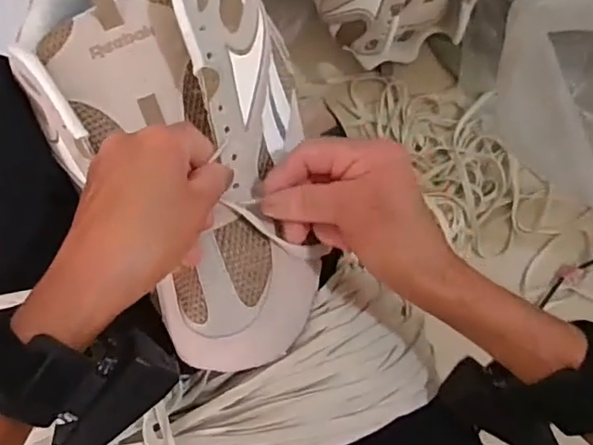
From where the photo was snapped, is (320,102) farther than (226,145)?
Yes

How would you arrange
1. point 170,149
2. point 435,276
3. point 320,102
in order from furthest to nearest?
point 320,102 → point 435,276 → point 170,149

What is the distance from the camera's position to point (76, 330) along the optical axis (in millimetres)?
221

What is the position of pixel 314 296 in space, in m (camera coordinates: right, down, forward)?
(0.009, 0.046, 0.347)

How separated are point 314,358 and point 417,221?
102 millimetres

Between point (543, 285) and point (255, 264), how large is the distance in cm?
52.0

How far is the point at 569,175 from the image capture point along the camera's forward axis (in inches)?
22.06

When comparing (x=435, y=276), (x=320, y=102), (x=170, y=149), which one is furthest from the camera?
(x=320, y=102)

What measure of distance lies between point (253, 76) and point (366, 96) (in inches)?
16.58

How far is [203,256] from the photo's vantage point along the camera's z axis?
315 mm

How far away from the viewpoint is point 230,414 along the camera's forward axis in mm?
338

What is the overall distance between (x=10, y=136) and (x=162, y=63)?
0.325ft

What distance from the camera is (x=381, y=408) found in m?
0.35

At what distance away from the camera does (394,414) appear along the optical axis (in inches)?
13.98

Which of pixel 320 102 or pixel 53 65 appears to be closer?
pixel 53 65

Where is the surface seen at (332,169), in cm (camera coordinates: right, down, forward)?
(1.7, -2.6, 30.8)

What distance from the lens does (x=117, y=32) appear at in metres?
0.31

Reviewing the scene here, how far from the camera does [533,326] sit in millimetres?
304

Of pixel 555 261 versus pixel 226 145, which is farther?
pixel 555 261

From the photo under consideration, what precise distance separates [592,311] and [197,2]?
0.63 m

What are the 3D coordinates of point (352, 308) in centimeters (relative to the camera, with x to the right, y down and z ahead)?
(3.2, 5.5, 35.3)

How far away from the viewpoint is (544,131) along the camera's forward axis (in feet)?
1.71

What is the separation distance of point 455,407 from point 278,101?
8.65 inches
